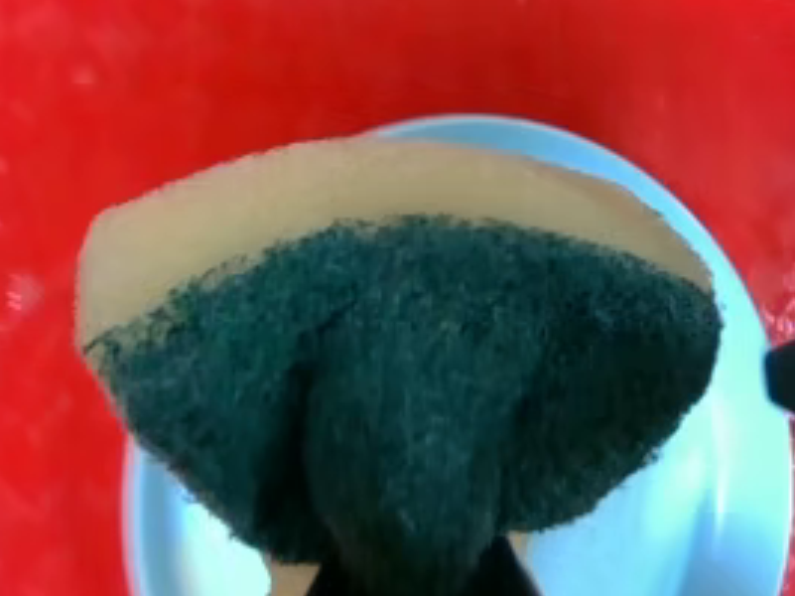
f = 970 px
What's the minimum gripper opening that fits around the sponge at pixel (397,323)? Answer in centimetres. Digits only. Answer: 4.5
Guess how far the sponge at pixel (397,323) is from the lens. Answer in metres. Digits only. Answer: 0.080
